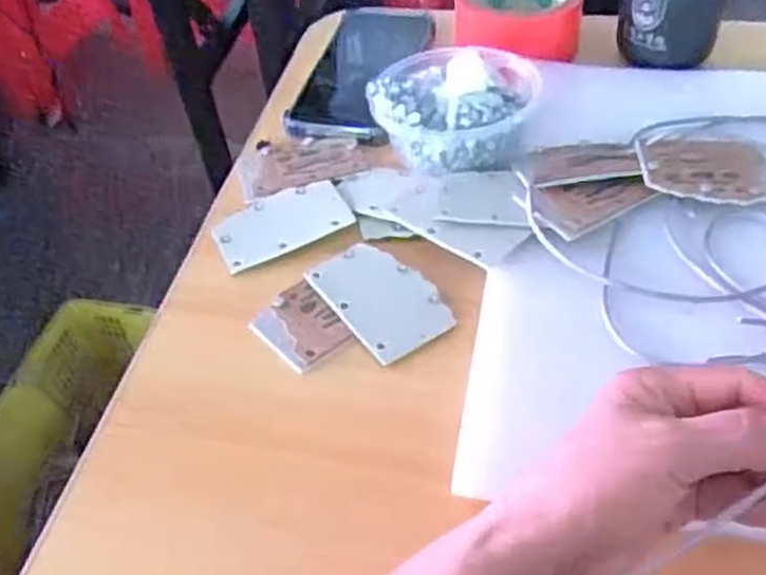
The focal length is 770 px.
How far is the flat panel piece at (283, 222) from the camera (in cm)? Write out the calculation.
Edge pixels: (218, 250), (342, 197)
True size ≈ 8.6 cm
Apparent size = √((342 - 218)² + (250 - 197)²) = 135 px
Depth = focal length × true size / apparent size = 770 × 8.6 / 135 = 49.1 cm
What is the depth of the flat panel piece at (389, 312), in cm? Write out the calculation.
Edge pixels: (342, 252), (423, 346)
True size ≈ 7.2 cm
Apparent size = √((423 - 342)² + (346 - 252)²) = 124 px
Depth = focal length × true size / apparent size = 770 × 7.2 / 124 = 44.7 cm
